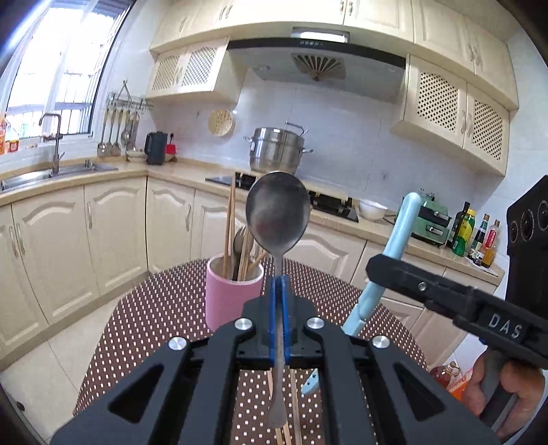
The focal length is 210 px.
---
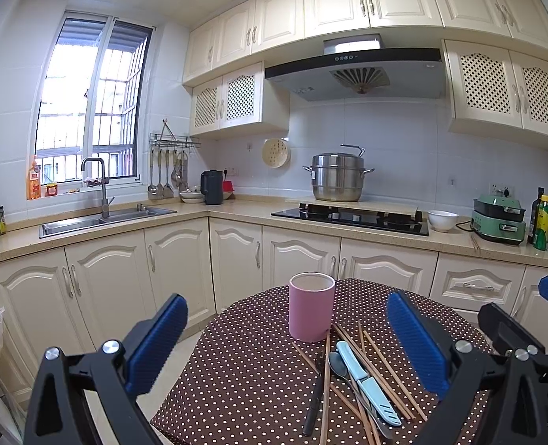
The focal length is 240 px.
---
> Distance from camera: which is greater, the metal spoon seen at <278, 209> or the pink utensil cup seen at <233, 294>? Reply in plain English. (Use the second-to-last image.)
The pink utensil cup is the more distant one.
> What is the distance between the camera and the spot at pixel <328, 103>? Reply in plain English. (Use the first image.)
Depth: 115 cm.
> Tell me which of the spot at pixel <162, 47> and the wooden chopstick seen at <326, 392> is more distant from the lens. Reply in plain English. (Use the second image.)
The spot at pixel <162, 47>, I'd say.
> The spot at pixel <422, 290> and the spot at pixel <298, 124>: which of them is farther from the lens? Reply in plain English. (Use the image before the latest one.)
It's the spot at pixel <298, 124>.
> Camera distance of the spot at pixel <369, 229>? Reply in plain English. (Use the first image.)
Depth: 78 cm.
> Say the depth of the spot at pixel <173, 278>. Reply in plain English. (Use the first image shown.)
Depth: 39 cm.
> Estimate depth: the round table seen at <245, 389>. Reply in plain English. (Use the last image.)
It's roughly 28 cm from the lens.
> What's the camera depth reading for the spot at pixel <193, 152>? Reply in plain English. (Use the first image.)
Estimated at 156 cm.
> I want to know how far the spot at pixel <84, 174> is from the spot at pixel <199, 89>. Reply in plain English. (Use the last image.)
Estimated: 111 cm.
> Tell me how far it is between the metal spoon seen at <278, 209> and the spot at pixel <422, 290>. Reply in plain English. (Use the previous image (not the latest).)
~9 cm
